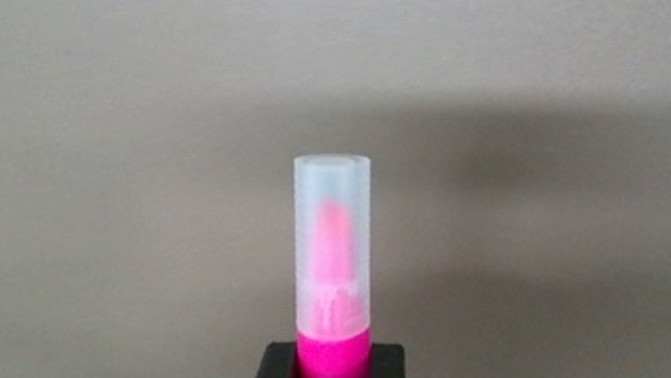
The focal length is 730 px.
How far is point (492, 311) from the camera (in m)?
0.262
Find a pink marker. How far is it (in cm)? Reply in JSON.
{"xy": [331, 189], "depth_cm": 14.2}
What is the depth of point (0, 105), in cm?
26.5
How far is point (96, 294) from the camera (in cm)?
27.4
